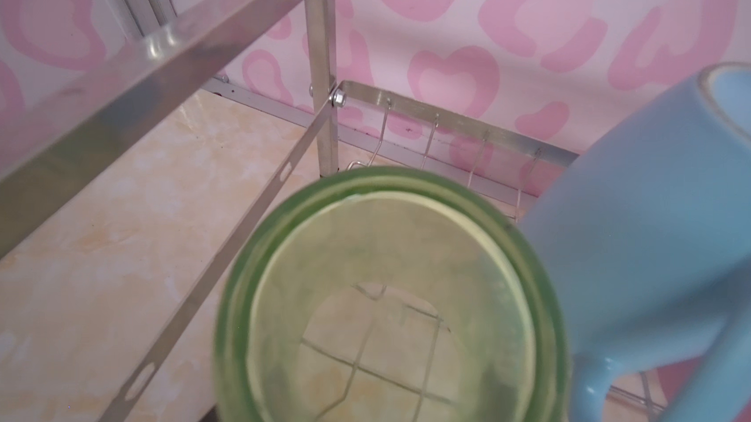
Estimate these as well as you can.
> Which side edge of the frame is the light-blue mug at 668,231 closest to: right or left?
right
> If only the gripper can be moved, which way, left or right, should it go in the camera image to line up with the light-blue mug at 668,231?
right
